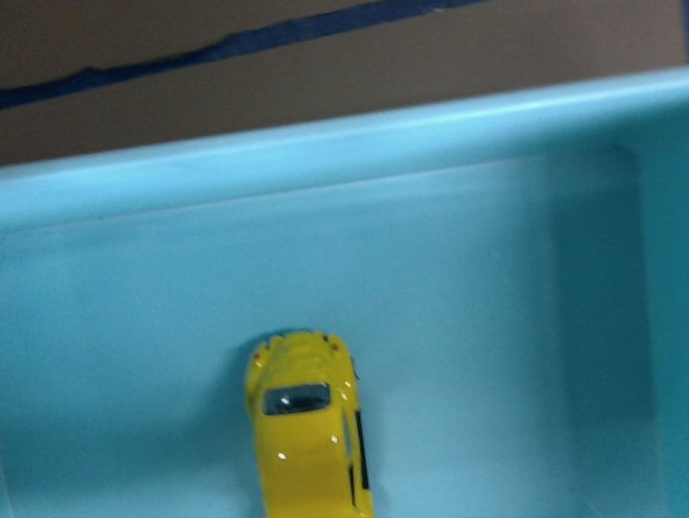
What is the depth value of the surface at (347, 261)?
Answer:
23.8 cm
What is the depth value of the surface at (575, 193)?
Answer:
23.4 cm
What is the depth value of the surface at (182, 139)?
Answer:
23.7 cm
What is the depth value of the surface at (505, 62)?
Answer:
23.3 cm
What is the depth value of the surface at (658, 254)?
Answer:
23.1 cm
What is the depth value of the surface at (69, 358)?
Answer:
24.4 cm
